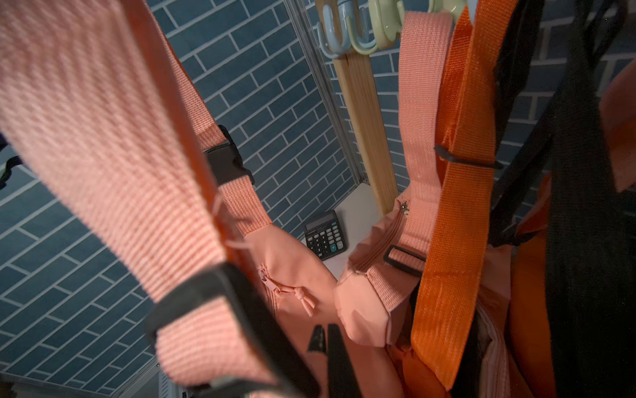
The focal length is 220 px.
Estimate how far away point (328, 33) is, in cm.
24.4
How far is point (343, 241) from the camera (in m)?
0.656
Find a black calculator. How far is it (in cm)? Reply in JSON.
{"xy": [323, 231], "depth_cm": 69.8}
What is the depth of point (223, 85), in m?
0.536
